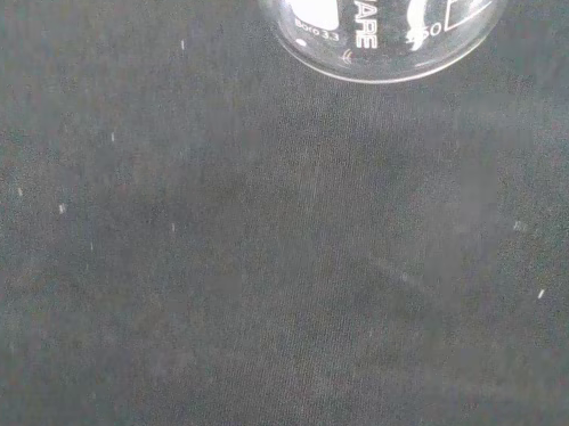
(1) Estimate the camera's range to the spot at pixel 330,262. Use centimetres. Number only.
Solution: 19.9
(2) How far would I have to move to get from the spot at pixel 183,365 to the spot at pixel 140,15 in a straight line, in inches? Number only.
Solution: 5.1
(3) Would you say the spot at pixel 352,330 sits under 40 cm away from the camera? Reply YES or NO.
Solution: YES
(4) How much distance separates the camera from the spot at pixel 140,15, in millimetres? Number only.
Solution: 249
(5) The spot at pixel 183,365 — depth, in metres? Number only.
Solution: 0.189
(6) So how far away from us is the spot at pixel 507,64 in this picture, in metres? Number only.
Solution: 0.225
